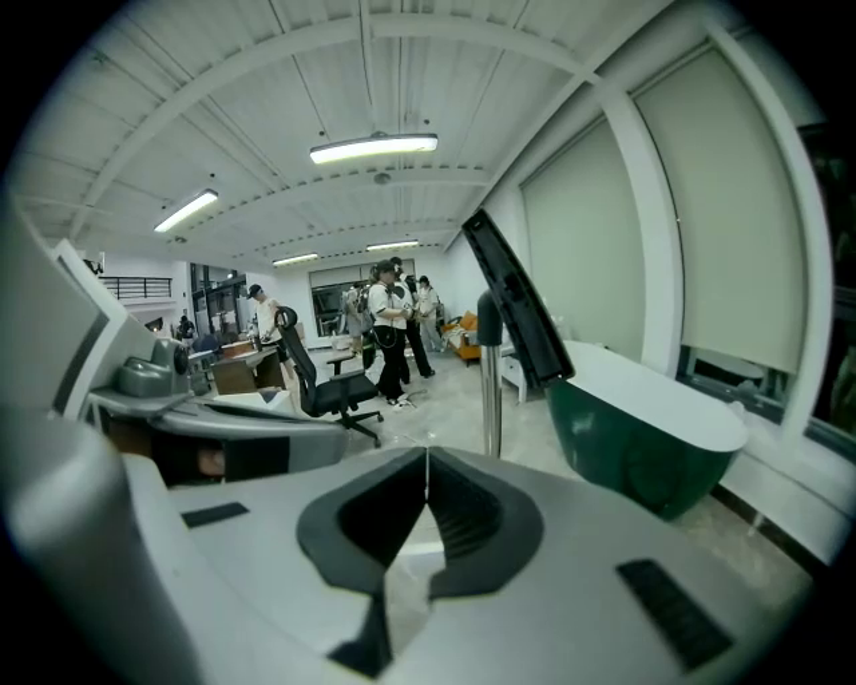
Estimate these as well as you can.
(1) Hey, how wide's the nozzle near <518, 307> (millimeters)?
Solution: 49
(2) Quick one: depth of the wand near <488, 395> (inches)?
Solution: 12.0
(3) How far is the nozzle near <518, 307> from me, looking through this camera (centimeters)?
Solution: 21.8
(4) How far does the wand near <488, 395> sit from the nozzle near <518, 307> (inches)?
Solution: 5.9
